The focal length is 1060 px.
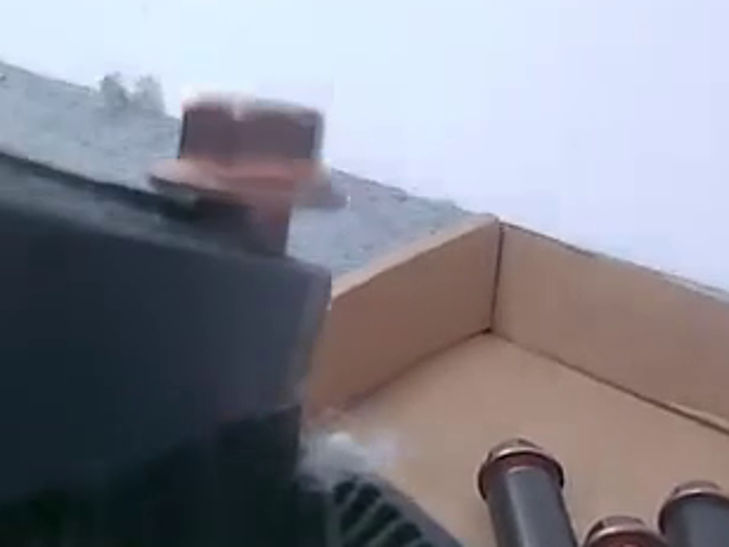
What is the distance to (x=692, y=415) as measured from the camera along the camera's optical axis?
1.068 ft

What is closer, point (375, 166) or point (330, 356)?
point (330, 356)

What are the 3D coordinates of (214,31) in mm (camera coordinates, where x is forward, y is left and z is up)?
(491, 70, 113)

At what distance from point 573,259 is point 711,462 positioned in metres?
0.07

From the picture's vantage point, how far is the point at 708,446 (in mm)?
313

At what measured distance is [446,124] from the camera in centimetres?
45.6

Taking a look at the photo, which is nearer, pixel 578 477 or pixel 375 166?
pixel 578 477

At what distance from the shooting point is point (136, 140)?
1.554 feet

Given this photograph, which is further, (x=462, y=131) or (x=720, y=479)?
(x=462, y=131)

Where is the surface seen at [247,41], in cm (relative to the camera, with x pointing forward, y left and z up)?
(48.5, 5.4, 10.7)

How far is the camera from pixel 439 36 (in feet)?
1.46

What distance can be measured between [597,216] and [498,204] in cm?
4.2

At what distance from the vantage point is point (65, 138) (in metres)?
0.46

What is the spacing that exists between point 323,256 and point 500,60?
0.12 metres

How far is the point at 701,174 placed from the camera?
0.42 m

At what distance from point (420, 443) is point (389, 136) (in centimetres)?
21.0

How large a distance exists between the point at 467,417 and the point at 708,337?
7.5cm

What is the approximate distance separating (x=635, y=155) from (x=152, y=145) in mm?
205

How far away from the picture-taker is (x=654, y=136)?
422 millimetres

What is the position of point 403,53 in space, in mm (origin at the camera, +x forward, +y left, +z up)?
(454, -17, 94)

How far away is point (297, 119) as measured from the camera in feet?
0.35
